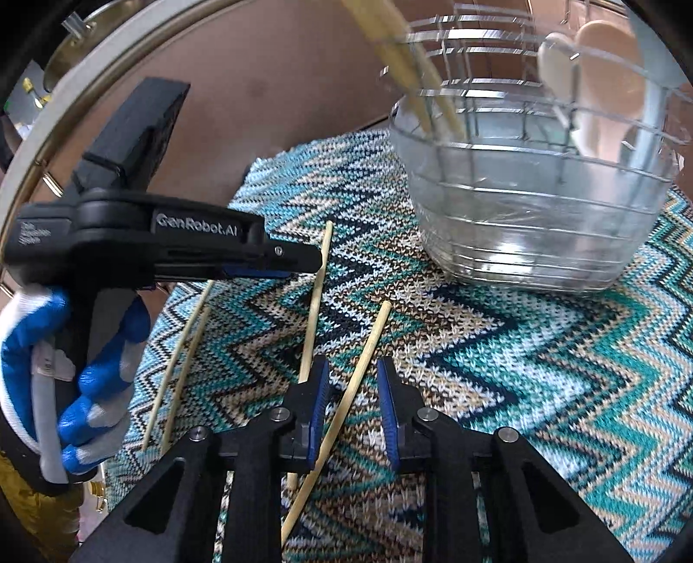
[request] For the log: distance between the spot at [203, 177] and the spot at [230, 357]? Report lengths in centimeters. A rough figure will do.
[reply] 30
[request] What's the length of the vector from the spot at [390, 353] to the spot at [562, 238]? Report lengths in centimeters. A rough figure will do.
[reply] 11
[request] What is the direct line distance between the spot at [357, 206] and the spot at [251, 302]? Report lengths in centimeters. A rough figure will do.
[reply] 12
